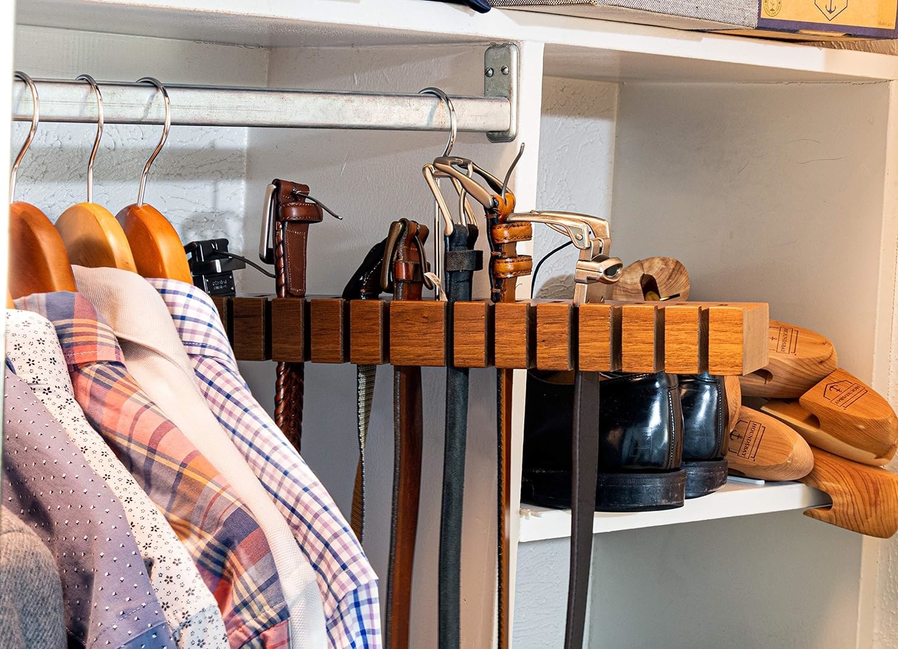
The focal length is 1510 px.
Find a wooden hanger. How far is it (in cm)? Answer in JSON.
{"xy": [33, 234], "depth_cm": 105.9}
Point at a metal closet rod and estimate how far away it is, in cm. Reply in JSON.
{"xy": [260, 108], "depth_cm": 116.8}
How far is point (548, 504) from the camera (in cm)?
135.9
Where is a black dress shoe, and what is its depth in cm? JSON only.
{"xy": [619, 441], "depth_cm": 132.5}
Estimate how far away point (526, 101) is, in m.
1.286
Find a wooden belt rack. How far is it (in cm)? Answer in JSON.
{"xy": [502, 335], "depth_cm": 120.2}
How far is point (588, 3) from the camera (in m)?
1.255
